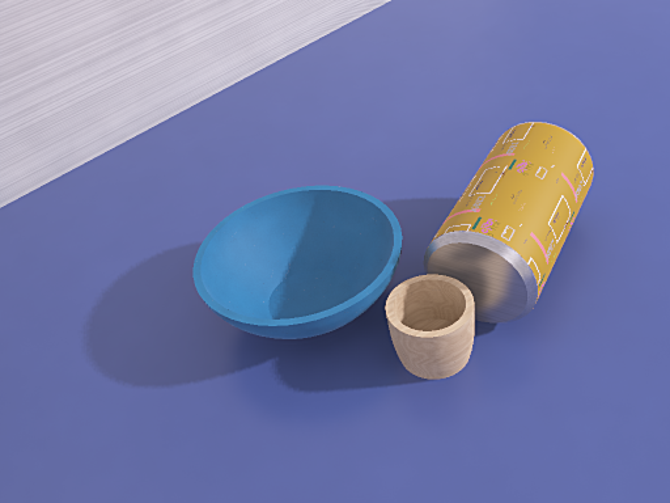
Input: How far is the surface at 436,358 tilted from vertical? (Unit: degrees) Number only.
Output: 4
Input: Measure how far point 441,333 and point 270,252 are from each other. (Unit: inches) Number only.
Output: 6
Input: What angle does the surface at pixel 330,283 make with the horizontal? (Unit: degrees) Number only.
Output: 0
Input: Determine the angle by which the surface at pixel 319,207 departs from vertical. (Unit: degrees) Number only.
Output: 27
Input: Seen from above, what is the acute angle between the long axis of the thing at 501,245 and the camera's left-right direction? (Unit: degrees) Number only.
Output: 60
